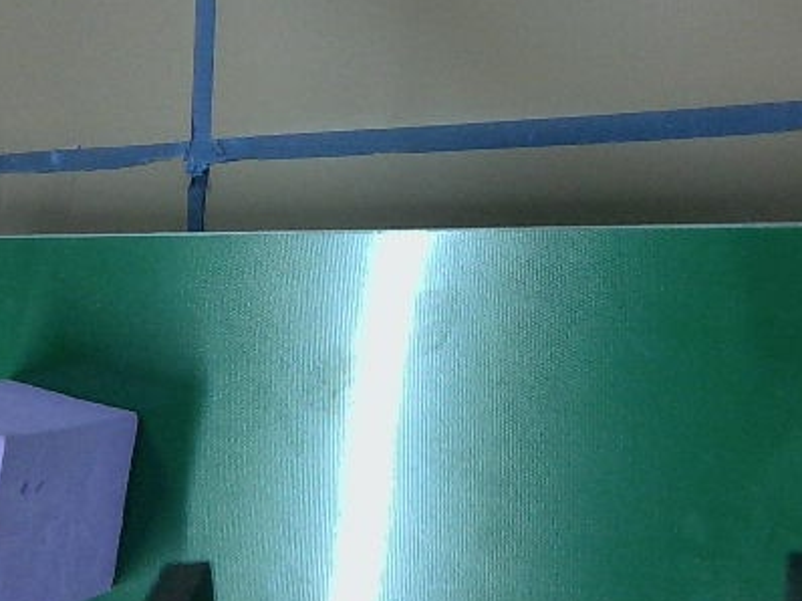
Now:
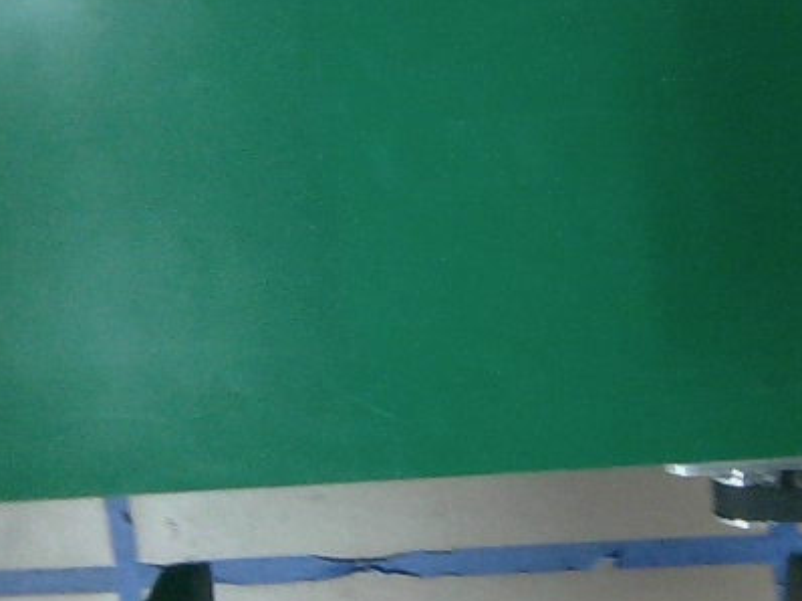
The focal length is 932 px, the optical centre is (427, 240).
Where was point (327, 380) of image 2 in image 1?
out of view
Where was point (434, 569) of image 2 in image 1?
out of view
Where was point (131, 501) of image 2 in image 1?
out of view
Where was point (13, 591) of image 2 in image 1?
out of view
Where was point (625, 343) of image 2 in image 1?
out of view
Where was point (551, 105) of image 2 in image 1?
out of view
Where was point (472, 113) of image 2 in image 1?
out of view
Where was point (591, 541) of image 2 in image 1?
out of view
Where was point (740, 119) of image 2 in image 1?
out of view
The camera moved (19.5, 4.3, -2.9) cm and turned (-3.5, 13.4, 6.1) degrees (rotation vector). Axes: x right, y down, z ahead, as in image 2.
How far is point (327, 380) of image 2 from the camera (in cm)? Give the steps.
In image 1: out of view, so can't triangulate
Depth ~ 26.5 cm
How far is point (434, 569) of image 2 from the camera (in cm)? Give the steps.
In image 1: out of view, so can't triangulate
Depth ~ 33.7 cm
